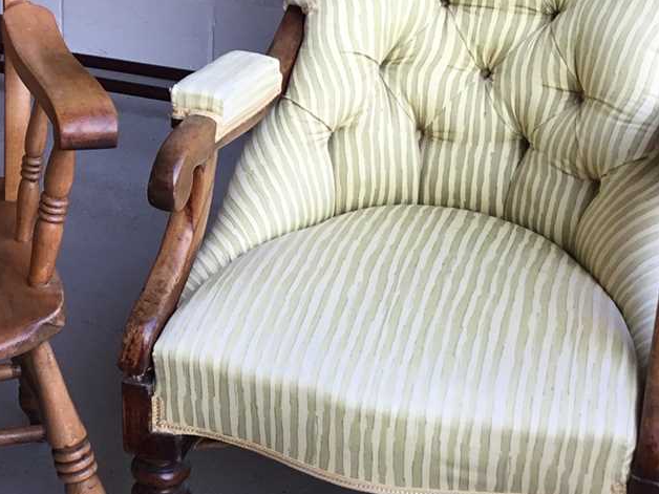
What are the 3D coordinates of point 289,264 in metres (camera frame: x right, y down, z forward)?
(-0.05, 0.02, 1.60)

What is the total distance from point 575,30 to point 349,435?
0.66 m

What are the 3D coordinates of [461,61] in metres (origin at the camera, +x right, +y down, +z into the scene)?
(0.18, -0.25, 1.82)

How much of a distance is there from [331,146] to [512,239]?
27 cm

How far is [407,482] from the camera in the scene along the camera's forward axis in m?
1.42

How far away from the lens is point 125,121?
308 centimetres

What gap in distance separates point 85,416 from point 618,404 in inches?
35.1

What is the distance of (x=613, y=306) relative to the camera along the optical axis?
1.57 metres

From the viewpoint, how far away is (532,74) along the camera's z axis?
178 cm

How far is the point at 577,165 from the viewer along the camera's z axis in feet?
5.70

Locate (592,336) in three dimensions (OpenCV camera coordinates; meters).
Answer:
(0.28, 0.09, 1.48)

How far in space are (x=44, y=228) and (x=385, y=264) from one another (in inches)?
17.2

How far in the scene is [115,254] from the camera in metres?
2.47

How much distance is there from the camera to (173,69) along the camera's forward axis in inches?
119

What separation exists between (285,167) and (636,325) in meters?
0.48

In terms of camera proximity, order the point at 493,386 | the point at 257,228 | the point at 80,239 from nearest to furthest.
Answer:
the point at 493,386
the point at 257,228
the point at 80,239

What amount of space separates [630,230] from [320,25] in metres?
0.48

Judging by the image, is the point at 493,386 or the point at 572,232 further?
the point at 572,232

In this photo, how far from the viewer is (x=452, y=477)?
4.61 ft

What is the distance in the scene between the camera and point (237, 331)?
57.5 inches

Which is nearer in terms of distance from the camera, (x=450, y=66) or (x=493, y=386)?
(x=493, y=386)

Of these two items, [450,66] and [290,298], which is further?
[450,66]

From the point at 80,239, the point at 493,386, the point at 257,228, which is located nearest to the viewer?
the point at 493,386
